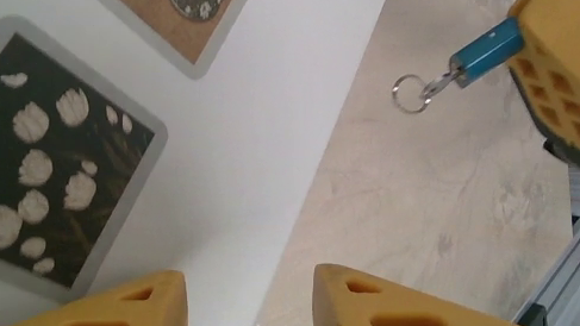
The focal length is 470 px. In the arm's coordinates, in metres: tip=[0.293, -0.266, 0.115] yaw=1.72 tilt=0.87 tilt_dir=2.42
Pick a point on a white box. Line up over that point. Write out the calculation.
White box: pixel (282, 73)
Spot straight below the gripper: (204, 272)
Error right in the picture ≈ 0.023 m
Error up in the picture ≈ 0.047 m
Picture right, in the arm's axes = (cos(yaw), sin(yaw)) = (cos(1.72), sin(1.72)) = (-0.149, 0.989)
Picture up, in the arm's axes = (-sin(yaw), cos(yaw)) = (-0.989, -0.149)
Move = error right × picture right + error up × picture up = 0.023 × (-0.149, 0.989) + 0.047 × (-0.989, -0.149) = (-0.050, 0.016) m
Goal = tip + move = (0.293, -0.266) + (-0.050, 0.016) = (0.243, -0.250) m
Distance to move = √((-0.050)² + 0.016²) = 0.052 m
Lined up before the move (within 0.02 m)? 0.052 ≥ 0.02, so no
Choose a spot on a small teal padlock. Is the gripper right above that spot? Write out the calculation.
Small teal padlock: pixel (485, 52)
Spot straight below the gripper: (204, 272)
Error right in the picture ≈ 0.114 m
Error up in the picture ≈ 0.063 m
Picture right, in the arm's axes = (cos(yaw), sin(yaw)) = (cos(1.72), sin(1.72)) = (-0.149, 0.989)
Picture up, in the arm's axes = (-sin(yaw), cos(yaw)) = (-0.989, -0.149)
Move = error right × picture right + error up × picture up = 0.114 × (-0.149, 0.989) + 0.063 × (-0.989, -0.149) = (-0.079, 0.103) m
Goal = tip + move = (0.293, -0.266) + (-0.079, 0.103) = (0.214, -0.163) m
Distance to move = √((-0.079)² + 0.103²) = 0.130 m
Lined up (within 0.02 m)? 0.130 ≥ 0.02, so no
